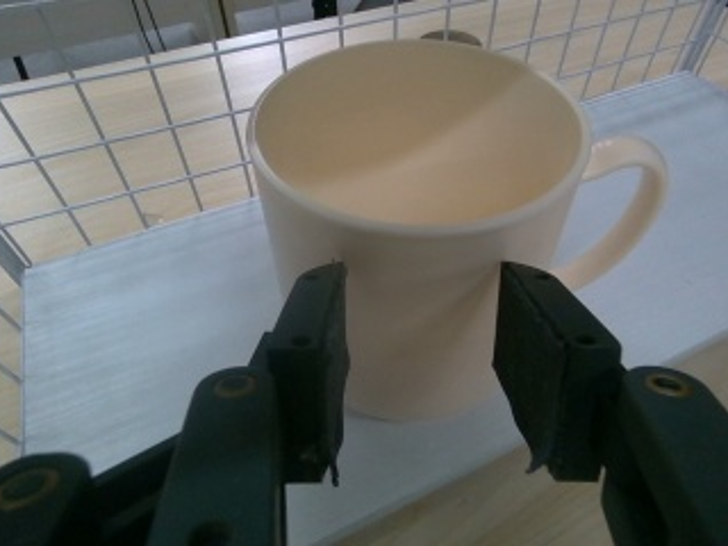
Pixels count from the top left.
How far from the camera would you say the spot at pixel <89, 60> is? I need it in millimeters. Looks like 1472 mm.
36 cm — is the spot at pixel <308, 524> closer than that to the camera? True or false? True.
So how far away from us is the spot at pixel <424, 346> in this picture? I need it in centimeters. That's 12 cm.
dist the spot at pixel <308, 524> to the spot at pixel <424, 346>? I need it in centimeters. It comes to 7 cm.
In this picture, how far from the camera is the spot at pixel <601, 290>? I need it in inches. The camera is 8 in from the spot at pixel <601, 290>.
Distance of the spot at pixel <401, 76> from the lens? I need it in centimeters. I'd say 16 cm.
